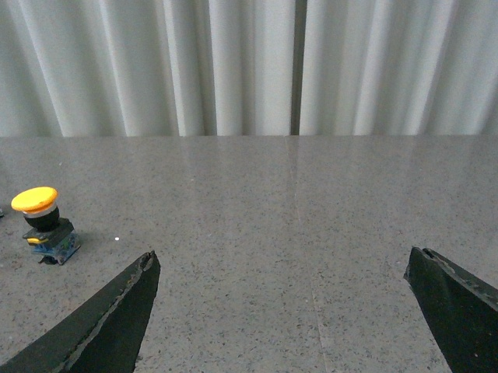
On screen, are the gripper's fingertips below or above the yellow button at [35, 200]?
below

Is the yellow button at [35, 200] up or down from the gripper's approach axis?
down

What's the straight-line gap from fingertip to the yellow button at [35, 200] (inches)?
11.5 in

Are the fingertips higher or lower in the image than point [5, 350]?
higher

